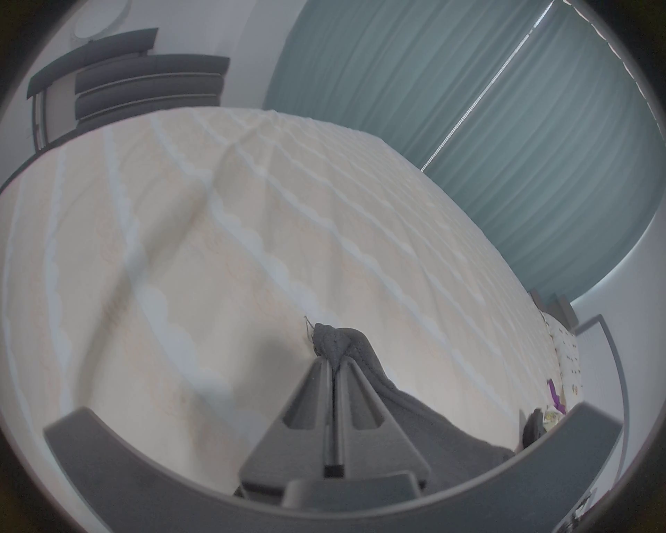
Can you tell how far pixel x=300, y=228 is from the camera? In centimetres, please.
Pixel x=300, y=228 sits about 16.0cm away.
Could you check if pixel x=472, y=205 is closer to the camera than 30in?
no
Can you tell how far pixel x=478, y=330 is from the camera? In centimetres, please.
I'd estimate 20.7cm.
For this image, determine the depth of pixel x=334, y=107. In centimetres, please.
Depth: 115.2cm.
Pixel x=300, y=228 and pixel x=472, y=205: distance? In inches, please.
Somewhere around 53.7in.
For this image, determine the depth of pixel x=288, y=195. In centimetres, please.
About 18.2cm from the camera.
